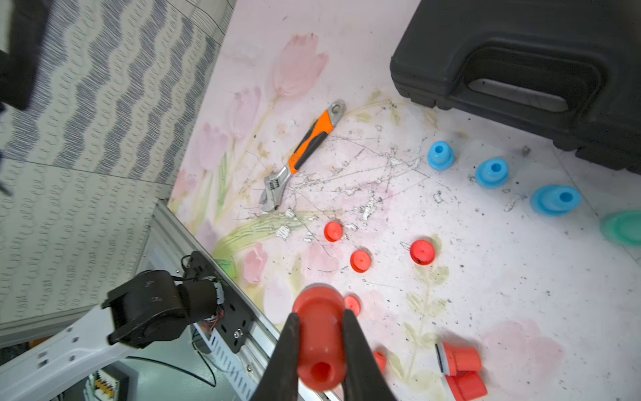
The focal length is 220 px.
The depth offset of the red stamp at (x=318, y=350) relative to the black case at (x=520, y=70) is -4.9 inches.
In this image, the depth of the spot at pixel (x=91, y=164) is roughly 17.8 inches.
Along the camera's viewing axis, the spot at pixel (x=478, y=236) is 9.2 inches out.
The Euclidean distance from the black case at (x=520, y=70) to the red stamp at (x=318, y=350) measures 10.6 inches.
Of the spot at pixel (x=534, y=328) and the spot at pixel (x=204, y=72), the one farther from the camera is the spot at pixel (x=204, y=72).
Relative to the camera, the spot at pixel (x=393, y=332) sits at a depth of 10.4 inches.
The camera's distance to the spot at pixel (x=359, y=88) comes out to 12.6 inches.
